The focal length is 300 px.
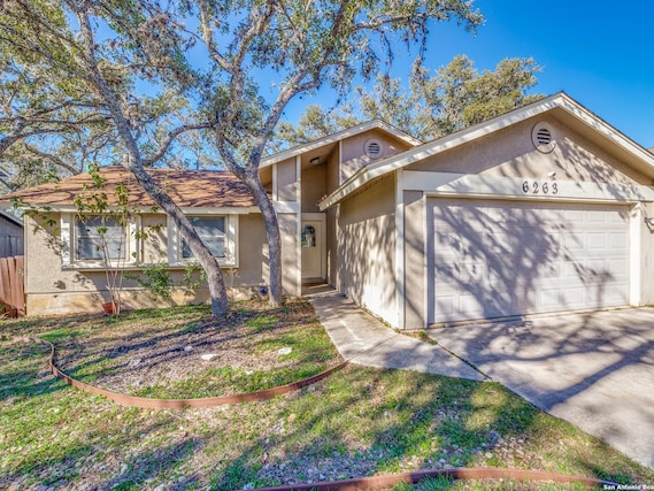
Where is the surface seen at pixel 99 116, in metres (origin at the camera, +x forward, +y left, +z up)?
(9.35, 6.98, 3.95)

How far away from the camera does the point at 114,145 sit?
1142 cm

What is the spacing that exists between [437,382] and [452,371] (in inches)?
16.2

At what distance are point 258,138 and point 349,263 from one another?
13.5 ft

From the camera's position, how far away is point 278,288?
25.4 feet

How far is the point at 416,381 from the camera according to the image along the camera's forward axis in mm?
3755

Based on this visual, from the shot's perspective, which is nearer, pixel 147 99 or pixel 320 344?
pixel 320 344

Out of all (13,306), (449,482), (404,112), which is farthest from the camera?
(404,112)

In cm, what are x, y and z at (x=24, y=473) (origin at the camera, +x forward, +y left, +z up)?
(251, 248, -187)

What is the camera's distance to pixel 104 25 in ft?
24.3

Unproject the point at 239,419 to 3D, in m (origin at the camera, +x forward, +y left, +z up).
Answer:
(3.11, 0.90, -1.80)

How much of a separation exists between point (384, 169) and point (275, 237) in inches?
136

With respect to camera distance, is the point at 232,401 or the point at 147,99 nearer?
the point at 232,401

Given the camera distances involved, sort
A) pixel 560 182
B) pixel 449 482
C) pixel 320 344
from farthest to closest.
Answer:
pixel 560 182 > pixel 320 344 > pixel 449 482

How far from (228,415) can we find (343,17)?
795 cm

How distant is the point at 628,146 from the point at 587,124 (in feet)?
3.61

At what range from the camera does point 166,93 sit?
399 inches

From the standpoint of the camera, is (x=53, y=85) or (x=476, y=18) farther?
(x=53, y=85)

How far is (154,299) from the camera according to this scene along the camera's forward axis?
8.26 m

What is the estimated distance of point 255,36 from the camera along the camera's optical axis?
7.02 metres

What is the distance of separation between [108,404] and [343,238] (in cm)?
688

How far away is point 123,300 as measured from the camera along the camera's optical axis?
8.13m

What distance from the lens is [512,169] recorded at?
6030 millimetres
